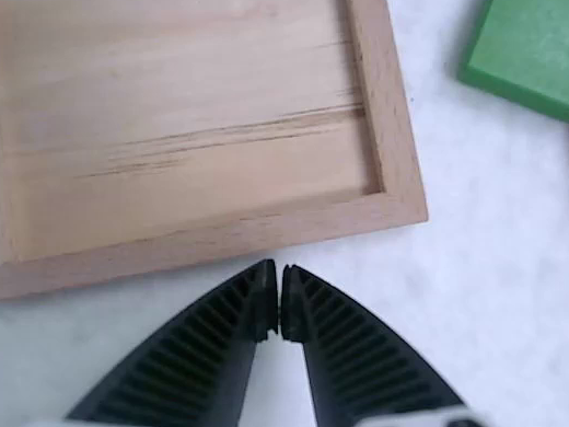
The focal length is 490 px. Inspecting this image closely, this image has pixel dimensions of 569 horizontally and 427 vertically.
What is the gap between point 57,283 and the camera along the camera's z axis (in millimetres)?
133

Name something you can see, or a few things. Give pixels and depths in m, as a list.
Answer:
- green square [542, 37]: 0.128 m

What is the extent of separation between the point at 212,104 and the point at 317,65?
0.103 feet

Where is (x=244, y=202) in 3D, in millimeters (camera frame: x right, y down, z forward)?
(-11, -3, 135)

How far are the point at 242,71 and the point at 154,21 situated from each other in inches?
1.07

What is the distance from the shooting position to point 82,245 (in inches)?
5.38

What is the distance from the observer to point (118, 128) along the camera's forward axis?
0.453ft

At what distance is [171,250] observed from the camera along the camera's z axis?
0.443 feet

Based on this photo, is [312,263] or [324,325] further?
[312,263]

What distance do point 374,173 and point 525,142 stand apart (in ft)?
0.139

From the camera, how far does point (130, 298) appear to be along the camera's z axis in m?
0.134

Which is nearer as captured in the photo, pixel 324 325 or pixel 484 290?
pixel 324 325

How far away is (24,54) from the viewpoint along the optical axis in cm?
14.2

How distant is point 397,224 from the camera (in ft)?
0.425

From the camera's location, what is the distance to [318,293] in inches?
4.46

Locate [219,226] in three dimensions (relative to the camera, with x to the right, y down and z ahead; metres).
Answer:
(-0.017, 0.003, 0.132)

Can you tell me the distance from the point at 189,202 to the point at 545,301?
0.100 metres
